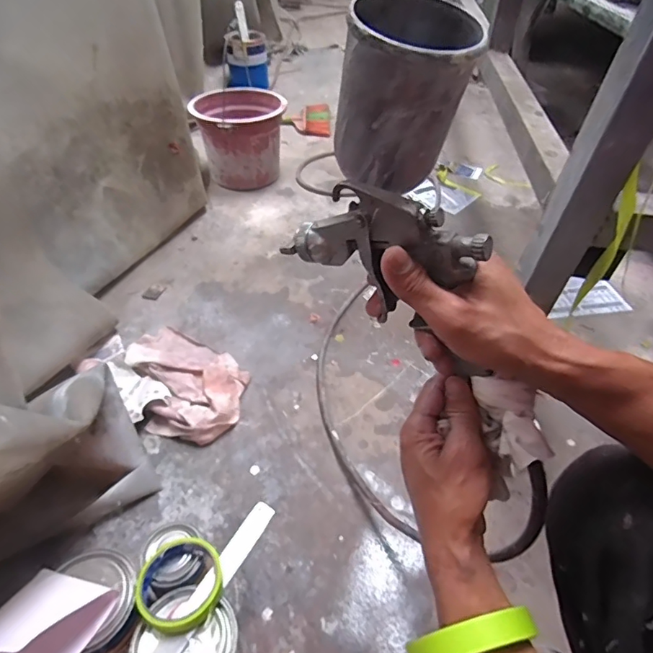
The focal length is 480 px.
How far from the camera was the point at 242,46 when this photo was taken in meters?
2.176

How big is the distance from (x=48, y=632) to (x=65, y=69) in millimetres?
953

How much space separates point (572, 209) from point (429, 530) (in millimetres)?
418

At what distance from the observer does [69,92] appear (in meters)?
0.956

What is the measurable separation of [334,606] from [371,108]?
0.626m

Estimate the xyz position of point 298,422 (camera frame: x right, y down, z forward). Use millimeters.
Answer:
(-51, 172, 867)

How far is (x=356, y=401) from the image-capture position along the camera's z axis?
90.6 cm

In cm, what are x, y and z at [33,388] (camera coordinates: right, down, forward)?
(-50.6, 10.8, 83.7)

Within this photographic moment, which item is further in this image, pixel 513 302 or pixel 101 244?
pixel 101 244

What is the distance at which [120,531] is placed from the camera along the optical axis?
0.732 m

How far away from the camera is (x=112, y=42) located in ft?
3.257

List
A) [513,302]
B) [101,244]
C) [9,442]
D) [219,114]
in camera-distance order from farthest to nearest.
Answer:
[219,114] → [101,244] → [9,442] → [513,302]

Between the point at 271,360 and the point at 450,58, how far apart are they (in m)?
0.787

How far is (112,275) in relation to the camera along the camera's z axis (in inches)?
45.16

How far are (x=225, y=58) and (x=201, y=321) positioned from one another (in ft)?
5.506

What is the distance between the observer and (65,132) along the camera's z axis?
3.171 ft

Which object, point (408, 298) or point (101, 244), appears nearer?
point (408, 298)

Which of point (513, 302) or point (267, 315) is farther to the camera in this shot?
point (267, 315)

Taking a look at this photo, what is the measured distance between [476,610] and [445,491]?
0.077m

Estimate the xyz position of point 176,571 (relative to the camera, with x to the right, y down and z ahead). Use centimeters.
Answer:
(-17.3, 28.4, 56.2)

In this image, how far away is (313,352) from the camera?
1000 mm

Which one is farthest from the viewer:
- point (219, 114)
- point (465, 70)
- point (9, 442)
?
point (219, 114)

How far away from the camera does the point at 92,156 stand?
40.47 inches
